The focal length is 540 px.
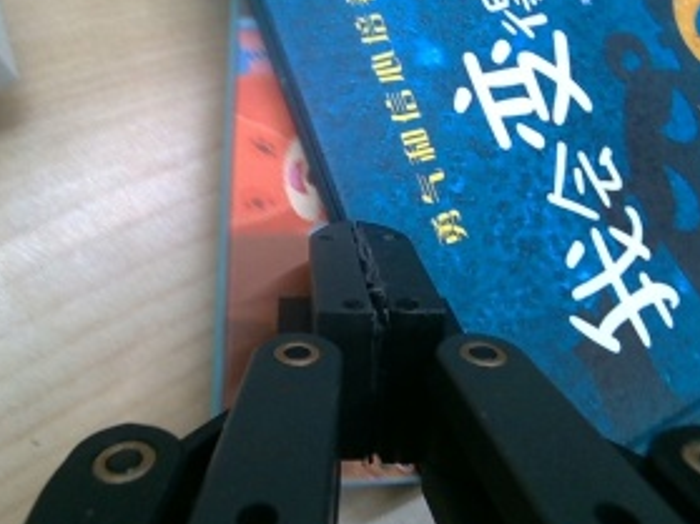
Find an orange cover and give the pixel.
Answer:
(264,196)

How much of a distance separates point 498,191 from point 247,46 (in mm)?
64

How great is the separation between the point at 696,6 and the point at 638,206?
8.3 centimetres

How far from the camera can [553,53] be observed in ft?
0.48

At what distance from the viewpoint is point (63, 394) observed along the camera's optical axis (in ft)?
0.34

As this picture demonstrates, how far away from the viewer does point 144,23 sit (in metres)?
0.13

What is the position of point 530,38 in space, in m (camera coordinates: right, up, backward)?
(0.046, 0.057, -0.144)

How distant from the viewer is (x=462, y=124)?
0.12 metres

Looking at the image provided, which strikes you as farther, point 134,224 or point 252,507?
point 134,224

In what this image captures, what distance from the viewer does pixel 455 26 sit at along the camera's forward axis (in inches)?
5.21

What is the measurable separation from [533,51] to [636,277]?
0.203 feet

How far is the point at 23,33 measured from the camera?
0.376ft

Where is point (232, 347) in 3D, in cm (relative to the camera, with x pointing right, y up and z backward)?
(-2.1, -1.5, -9.5)

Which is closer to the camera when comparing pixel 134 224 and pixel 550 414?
pixel 550 414

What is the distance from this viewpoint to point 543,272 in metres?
0.12

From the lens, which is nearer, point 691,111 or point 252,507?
point 252,507

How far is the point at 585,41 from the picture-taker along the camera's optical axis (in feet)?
0.51

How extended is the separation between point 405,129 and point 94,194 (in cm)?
6.9
